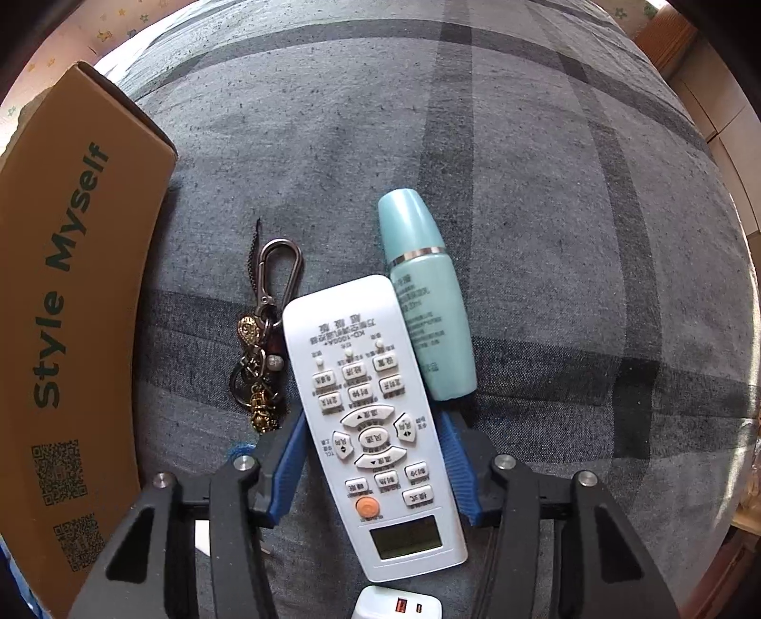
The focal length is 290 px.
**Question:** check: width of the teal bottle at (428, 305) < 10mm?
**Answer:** no

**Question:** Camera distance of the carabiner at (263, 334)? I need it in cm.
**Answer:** about 12.3cm

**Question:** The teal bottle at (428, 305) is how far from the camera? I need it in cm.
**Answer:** about 10.3cm

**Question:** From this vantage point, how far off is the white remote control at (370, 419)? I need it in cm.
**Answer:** about 10.4cm

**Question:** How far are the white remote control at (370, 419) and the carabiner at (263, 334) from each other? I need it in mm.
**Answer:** about 60mm

